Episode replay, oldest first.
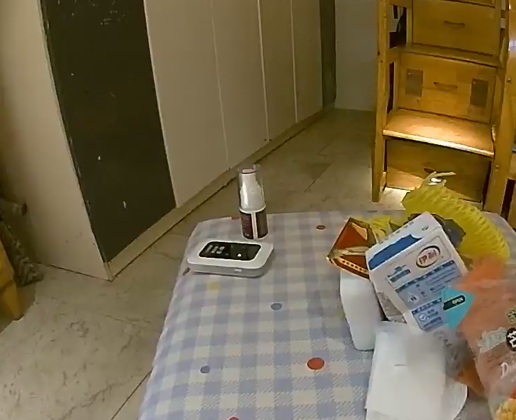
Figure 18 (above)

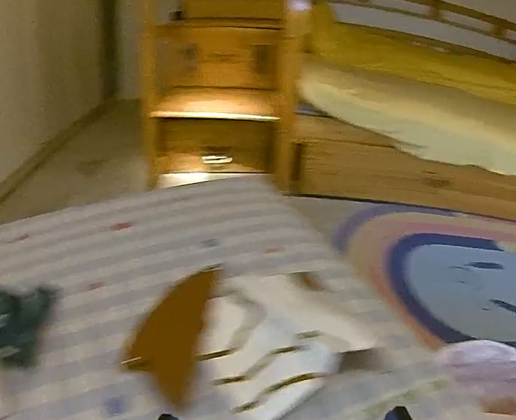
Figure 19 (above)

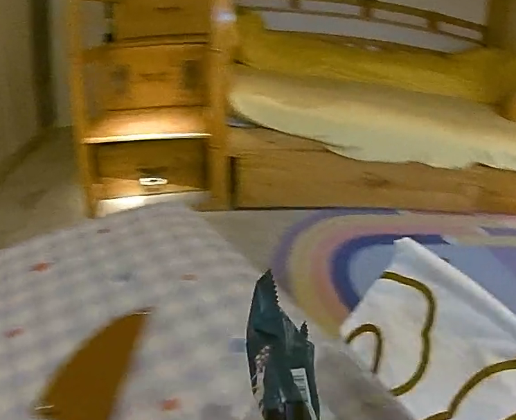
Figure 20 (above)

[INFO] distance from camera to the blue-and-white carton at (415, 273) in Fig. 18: 305 millimetres
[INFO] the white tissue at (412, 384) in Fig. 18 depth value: 299 millimetres
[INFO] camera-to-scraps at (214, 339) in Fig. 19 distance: 286 millimetres
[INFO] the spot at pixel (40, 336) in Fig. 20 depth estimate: 294 millimetres
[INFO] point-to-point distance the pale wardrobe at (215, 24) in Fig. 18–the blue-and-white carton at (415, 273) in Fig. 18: 1493 millimetres
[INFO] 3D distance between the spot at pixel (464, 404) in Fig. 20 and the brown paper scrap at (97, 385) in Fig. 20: 223 millimetres
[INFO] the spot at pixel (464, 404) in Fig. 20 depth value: 159 millimetres
